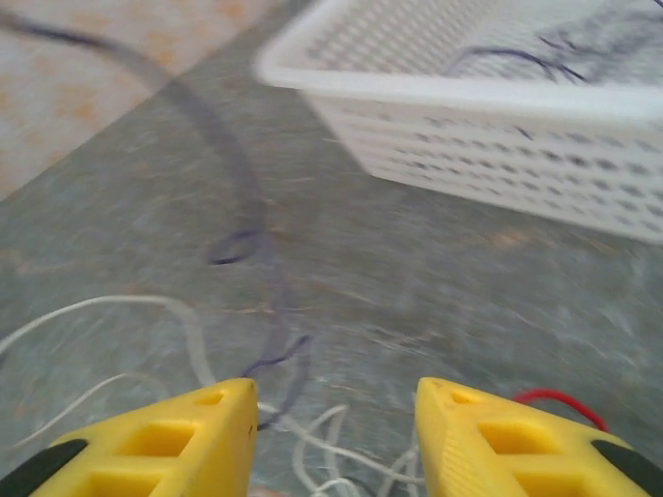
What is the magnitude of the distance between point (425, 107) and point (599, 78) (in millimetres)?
182

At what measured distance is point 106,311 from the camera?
0.30m

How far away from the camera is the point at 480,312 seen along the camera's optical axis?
8.12 inches

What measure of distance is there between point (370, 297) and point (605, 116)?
0.14 m

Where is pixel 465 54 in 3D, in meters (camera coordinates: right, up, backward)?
(0.113, 0.166, -0.350)

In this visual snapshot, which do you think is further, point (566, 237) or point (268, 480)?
point (566, 237)

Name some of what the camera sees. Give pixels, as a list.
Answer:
- purple cable [280,362]
- red cable [567,400]

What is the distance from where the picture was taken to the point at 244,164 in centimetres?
37.2

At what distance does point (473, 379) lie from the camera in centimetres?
18.6

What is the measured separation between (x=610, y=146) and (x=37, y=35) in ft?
2.08

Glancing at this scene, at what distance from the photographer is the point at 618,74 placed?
0.28 m

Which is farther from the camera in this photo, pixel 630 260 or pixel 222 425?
pixel 630 260

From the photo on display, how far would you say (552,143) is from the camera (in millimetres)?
164

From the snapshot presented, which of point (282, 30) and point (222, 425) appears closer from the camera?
point (222, 425)

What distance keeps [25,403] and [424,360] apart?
26.2 cm

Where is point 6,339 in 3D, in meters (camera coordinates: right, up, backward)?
(-0.260, -0.074, -0.317)

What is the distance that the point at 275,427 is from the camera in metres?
0.20

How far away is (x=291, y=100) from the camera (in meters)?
0.42
